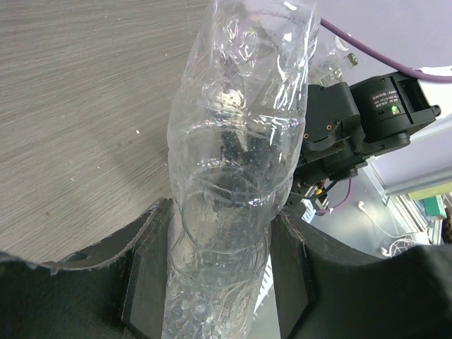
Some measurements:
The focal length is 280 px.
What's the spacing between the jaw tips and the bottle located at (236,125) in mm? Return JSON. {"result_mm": 53}
